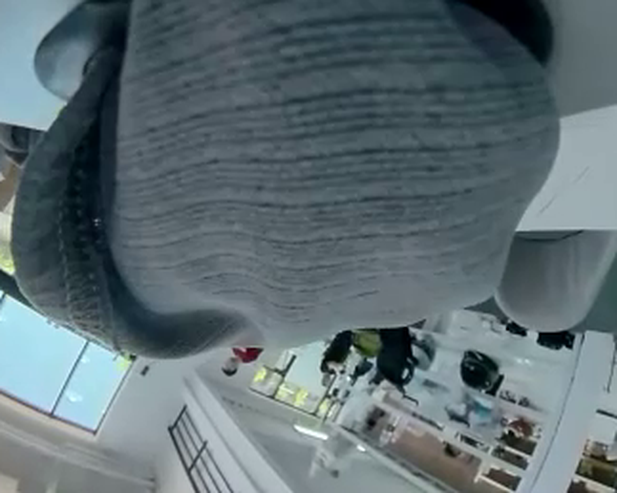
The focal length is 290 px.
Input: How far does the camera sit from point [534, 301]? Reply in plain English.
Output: From where the picture was taken, point [534, 301] is about 71 centimeters away.
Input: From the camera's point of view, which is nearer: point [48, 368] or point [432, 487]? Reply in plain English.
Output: Comparing point [48, 368] and point [432, 487], the smaller distance from the camera belongs to point [432, 487].
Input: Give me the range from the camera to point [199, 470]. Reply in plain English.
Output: From where the picture was taken, point [199, 470] is about 337 centimeters away.
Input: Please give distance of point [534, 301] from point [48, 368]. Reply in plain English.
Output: Measured in 3D, the distance from point [534, 301] to point [48, 368] is 604 centimeters.
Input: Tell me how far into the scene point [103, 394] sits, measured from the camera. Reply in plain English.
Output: The distance between the lens and point [103, 394] is 395 centimeters.
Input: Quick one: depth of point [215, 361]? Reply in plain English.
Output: The depth of point [215, 361] is 489 centimeters.
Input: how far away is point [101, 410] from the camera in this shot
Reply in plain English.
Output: Along the camera's viewing axis, point [101, 410] is 389 centimeters out.
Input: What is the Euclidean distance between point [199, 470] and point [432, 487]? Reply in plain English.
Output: Straight-line distance, point [199, 470] to point [432, 487]: 346 centimeters.
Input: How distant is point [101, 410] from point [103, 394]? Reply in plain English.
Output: The direct distance between point [103, 394] and point [101, 410] works out to 32 centimeters.
